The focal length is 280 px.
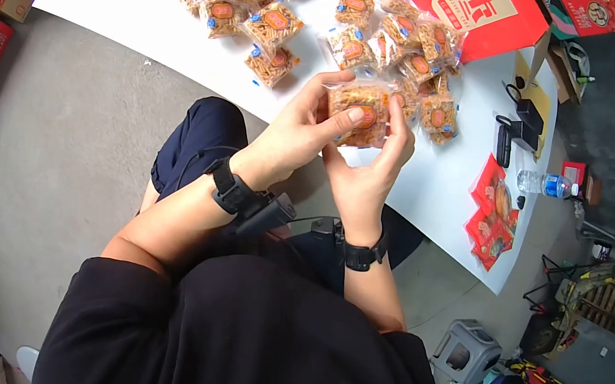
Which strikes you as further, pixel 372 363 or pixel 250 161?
pixel 250 161

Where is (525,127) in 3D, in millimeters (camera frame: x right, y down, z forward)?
(629, -182, 590)

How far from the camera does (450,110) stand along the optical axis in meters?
0.454

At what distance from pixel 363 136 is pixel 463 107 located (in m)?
0.422

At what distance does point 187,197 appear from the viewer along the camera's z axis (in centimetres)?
26.6

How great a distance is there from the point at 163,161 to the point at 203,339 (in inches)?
21.11

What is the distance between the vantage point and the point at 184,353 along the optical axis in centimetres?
14.1

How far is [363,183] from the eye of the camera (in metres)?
0.288

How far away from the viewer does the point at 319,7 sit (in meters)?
0.430

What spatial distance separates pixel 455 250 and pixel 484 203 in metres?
0.140

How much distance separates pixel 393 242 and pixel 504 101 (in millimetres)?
540

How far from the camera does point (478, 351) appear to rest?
1148mm

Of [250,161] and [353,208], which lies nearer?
[250,161]

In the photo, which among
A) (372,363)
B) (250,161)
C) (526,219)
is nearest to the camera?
(372,363)

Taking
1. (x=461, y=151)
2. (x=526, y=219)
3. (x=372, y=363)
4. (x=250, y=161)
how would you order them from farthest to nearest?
1. (x=526, y=219)
2. (x=461, y=151)
3. (x=250, y=161)
4. (x=372, y=363)

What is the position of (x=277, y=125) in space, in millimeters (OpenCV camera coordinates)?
(-28, -65, 261)

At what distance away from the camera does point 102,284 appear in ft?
0.553

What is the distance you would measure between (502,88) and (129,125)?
3.784 feet

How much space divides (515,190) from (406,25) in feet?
2.025

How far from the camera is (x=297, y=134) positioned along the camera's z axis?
25.4cm

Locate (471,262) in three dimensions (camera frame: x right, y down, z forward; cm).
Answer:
(45.4, 18.7, 64.2)

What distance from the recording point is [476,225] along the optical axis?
0.597 meters
